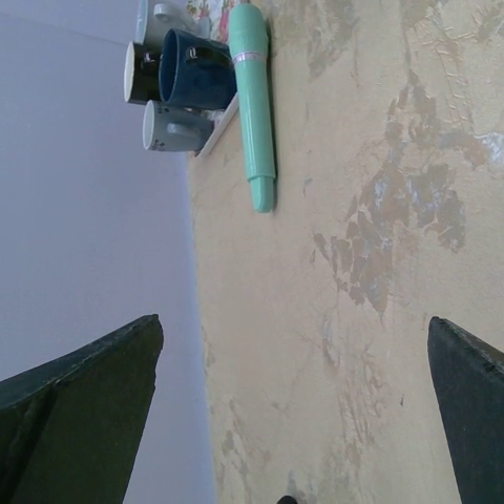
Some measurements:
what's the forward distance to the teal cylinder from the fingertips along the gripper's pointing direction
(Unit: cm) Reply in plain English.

About 42.1 centimetres along the axis.

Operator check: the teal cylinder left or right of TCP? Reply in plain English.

Confirmed: left.

